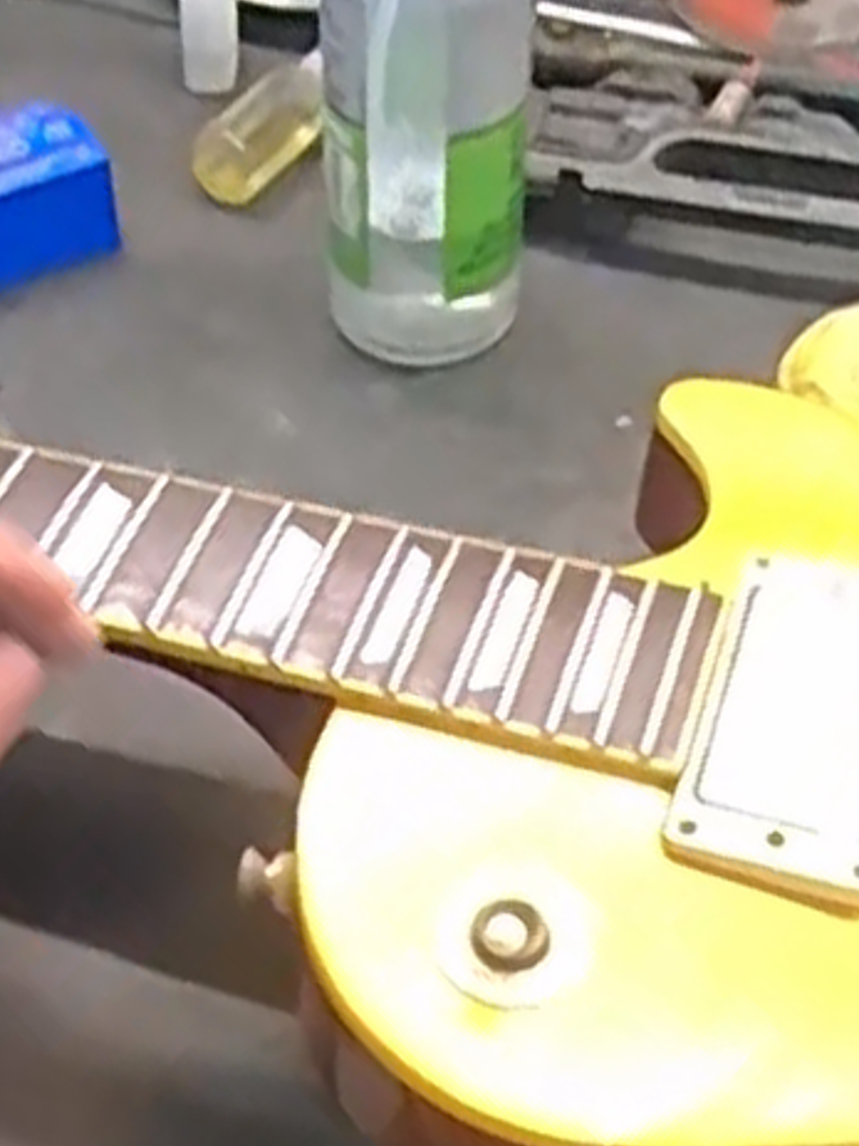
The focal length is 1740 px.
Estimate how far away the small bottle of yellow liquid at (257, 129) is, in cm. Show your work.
Opposite edges: (197, 184), (321, 72)
Actual size ~ 6.3 cm
Size in pixels = sqrt((321 - 197)**2 + (184 - 72)**2) = 167 px
Depth = focal length * actual size / size in pixels = 1740 * 6.3 / 167 = 65.6 cm
